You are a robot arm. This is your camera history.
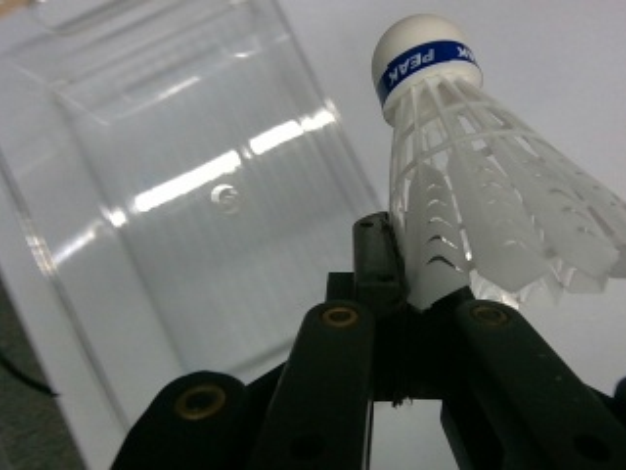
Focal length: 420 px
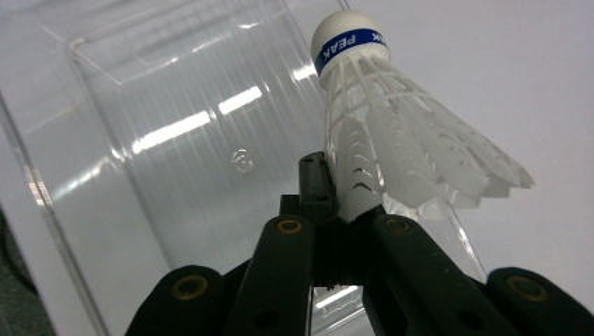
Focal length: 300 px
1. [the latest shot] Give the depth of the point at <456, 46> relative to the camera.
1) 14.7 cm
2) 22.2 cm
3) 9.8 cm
2
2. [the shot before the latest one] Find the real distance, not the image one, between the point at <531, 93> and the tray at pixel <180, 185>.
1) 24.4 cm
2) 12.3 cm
1
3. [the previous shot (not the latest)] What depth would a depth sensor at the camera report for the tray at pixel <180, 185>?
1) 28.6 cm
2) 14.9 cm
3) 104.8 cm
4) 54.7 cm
1
